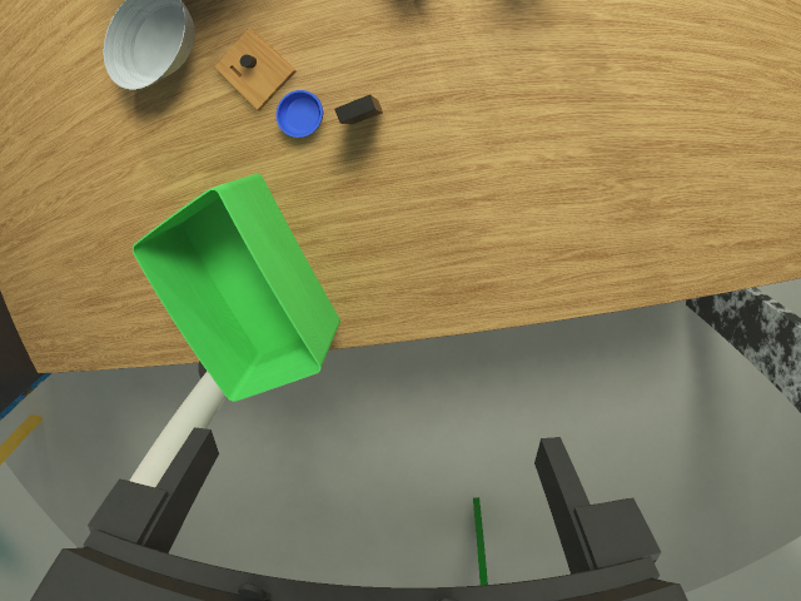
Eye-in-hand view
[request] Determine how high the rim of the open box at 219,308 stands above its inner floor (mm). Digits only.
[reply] 115
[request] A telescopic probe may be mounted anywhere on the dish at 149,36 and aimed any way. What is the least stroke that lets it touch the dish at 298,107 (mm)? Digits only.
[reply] 148
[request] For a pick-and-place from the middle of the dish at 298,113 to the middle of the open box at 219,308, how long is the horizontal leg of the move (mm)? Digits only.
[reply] 221
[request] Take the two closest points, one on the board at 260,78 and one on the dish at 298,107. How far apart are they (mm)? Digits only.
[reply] 17
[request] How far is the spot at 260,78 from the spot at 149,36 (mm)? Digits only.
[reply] 201
